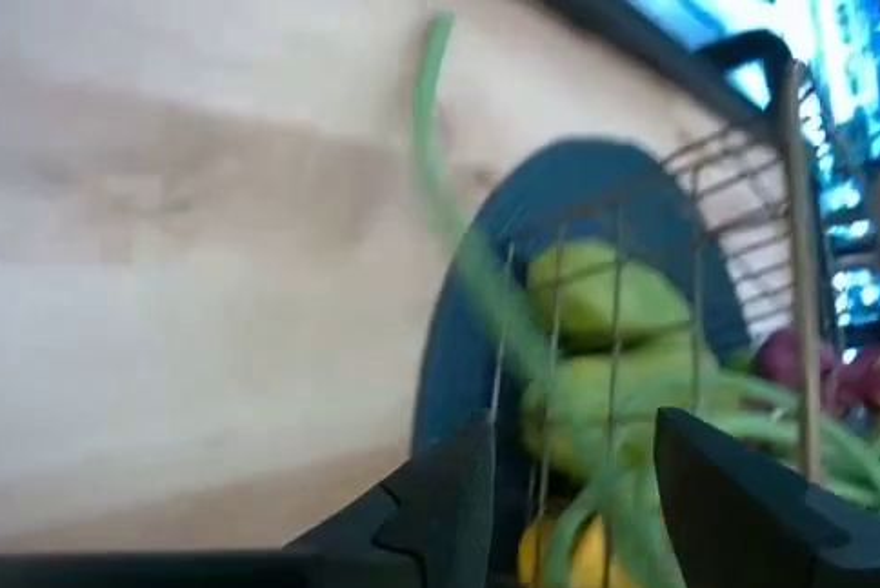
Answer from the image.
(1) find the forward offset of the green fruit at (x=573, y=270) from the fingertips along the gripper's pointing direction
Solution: Looks like 15.0 cm.
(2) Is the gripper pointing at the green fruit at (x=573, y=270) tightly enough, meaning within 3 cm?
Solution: yes
